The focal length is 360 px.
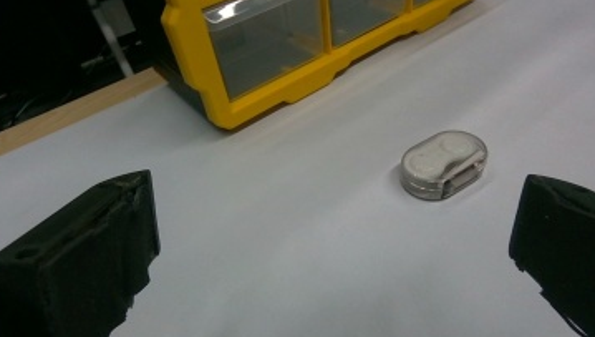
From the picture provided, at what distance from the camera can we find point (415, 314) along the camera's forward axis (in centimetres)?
19.1

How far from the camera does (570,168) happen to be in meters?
0.25

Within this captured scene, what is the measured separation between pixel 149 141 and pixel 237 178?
10.6 cm

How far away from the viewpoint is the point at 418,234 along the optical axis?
22.6cm

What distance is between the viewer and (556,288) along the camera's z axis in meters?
0.08

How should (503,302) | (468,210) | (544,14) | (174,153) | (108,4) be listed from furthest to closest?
(108,4) → (544,14) → (174,153) → (468,210) → (503,302)

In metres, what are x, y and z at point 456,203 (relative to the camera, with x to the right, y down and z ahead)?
(0.107, 0.024, 0.240)

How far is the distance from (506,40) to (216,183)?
342 millimetres

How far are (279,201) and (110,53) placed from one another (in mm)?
1547

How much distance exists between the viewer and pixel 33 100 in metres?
1.47

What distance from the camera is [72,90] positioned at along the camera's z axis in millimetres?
1511

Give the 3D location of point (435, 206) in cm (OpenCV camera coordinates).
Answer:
(9.3, 2.6, 24.1)

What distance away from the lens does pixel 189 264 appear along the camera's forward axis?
0.23 meters

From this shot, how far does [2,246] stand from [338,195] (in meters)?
0.25

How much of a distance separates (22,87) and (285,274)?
64.67 inches

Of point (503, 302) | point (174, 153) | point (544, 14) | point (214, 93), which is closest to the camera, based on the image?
point (503, 302)

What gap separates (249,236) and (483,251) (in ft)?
0.48

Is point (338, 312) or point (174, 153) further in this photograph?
point (174, 153)

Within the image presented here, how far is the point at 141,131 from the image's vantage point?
0.35 metres

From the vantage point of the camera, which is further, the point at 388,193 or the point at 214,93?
the point at 214,93

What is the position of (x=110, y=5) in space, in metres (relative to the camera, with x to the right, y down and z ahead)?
(-0.724, -0.627, 1.393)

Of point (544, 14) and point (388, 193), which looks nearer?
point (388, 193)

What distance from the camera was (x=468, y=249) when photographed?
21.5 cm
